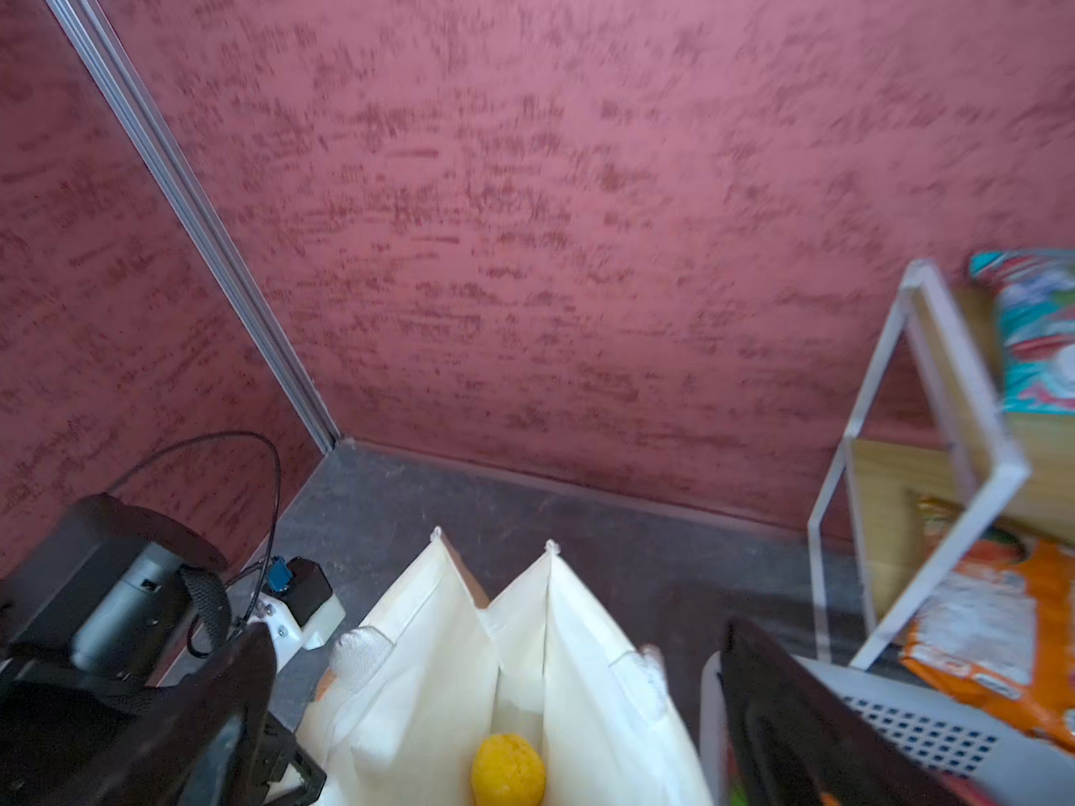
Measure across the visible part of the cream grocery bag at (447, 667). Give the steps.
Physical span: about 22.7 cm
Endpoints: (330, 667), (661, 667)
Apparent span = 661 - 330 = 331 px
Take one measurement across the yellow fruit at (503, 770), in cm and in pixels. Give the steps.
Physical span: about 6.9 cm
Endpoints: (471, 770), (544, 770)
Apparent span = 544 - 471 = 73 px
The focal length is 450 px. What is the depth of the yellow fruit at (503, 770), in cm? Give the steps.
Depth = focal length * physical span / apparent span = 450 * 6.9 / 73 = 42.5 cm
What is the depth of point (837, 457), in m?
0.505
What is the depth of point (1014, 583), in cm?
32.7
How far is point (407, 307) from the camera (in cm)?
60.5
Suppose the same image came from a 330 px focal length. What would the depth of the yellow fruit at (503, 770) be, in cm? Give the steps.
Depth = focal length * physical span / apparent span = 330 * 6.9 / 73 = 31.2 cm
